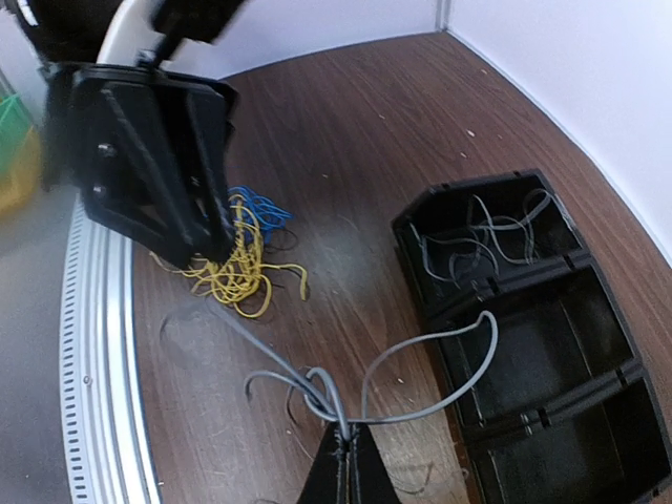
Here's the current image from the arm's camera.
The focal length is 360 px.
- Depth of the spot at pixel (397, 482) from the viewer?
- ~27.6 centimetres.
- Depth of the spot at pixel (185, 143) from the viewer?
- ~14.4 centimetres.
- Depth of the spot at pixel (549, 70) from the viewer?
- ~50.9 centimetres.
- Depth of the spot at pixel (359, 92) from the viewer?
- ~57.8 centimetres.
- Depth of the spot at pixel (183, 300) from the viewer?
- ~38.9 centimetres.
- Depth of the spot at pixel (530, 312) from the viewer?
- ~34.9 centimetres.
